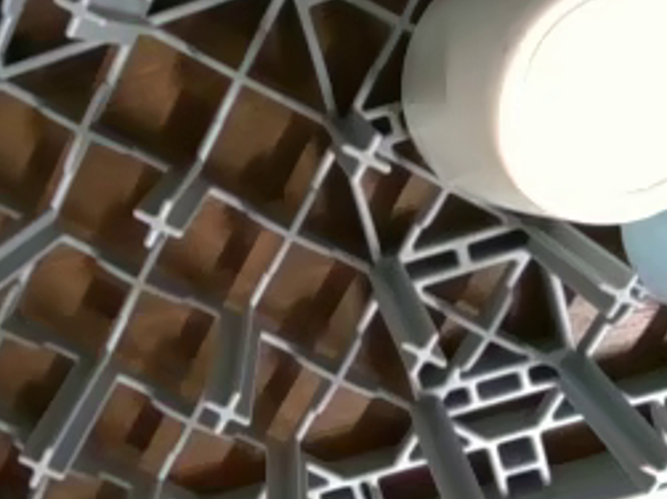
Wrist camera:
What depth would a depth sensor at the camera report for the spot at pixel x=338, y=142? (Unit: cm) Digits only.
27.7

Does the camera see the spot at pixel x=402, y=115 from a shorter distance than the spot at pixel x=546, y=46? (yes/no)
no

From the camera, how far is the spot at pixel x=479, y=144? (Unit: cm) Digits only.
21.5

